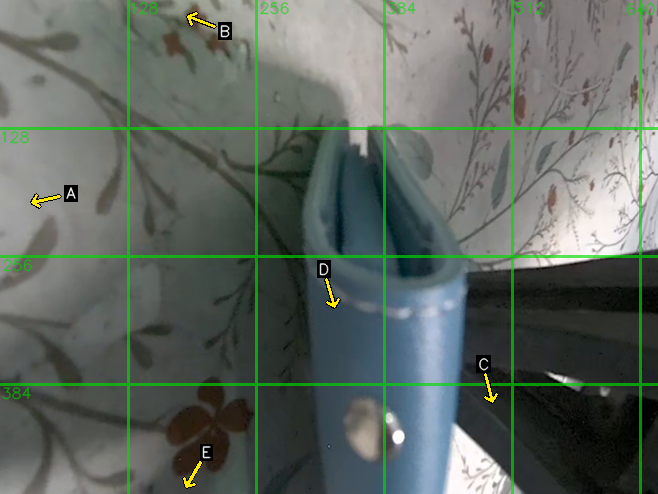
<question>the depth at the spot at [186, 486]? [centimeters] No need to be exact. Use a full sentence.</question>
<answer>Relative to the camera, the spot at [186, 486] sits at a depth of 11cm.</answer>
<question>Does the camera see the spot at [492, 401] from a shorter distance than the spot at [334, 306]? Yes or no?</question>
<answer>no</answer>
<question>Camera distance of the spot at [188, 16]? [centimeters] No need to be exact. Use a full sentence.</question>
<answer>From where the picture was taken, the spot at [188, 16] is about 10cm away.</answer>
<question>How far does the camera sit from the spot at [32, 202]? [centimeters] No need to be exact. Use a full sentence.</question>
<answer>From the lens, the spot at [32, 202] is about 8cm away.</answer>
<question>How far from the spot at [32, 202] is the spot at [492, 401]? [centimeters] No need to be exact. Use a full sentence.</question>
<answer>The 3D distance between the spot at [492, 401] and the spot at [32, 202] comes to 10cm.</answer>
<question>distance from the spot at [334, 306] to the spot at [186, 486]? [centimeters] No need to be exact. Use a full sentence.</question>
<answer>The distance separating the spot at [334, 306] and the spot at [186, 486] is roughly 7cm.</answer>
